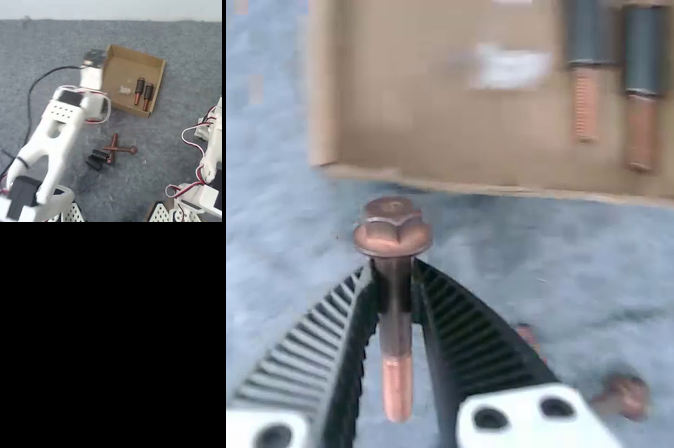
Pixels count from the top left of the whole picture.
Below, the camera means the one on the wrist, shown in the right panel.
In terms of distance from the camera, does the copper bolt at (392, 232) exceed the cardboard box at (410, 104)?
nope
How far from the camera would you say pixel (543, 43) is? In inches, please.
about 7.8 in
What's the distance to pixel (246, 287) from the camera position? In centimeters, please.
about 18.3 cm
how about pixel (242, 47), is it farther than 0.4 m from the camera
nope
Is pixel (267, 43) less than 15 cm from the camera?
nope
